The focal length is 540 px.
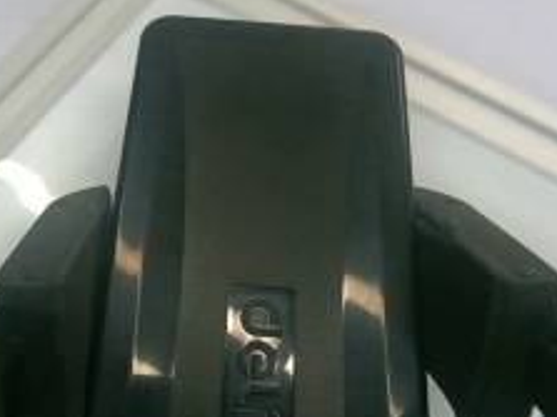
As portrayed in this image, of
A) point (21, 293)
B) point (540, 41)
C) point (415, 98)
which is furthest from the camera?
point (540, 41)

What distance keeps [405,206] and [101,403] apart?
0.177ft

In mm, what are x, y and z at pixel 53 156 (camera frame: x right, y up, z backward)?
(-53, 12, -123)

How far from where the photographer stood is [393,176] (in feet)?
0.29

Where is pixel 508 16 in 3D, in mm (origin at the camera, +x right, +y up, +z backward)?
(67, 56, -171)

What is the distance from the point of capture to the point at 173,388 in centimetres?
7.2

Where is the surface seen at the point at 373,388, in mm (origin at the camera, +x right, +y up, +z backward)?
(13, -25, -75)

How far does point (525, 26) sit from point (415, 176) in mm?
70

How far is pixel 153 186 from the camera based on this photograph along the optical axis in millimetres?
84

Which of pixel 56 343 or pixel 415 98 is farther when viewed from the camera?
pixel 415 98

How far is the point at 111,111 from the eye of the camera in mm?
131

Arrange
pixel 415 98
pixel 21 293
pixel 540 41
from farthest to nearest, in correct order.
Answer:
pixel 540 41
pixel 415 98
pixel 21 293

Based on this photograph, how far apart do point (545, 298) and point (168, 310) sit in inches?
1.93

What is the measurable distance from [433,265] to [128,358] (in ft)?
0.15

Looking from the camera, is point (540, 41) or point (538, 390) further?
point (540, 41)

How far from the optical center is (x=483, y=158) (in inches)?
5.42

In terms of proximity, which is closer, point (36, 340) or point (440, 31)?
point (36, 340)

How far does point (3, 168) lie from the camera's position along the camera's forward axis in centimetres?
11.9

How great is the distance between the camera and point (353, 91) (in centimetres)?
9.3

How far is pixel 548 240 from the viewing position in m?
0.13

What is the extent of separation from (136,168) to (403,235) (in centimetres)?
4.3

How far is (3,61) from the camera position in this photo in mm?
141
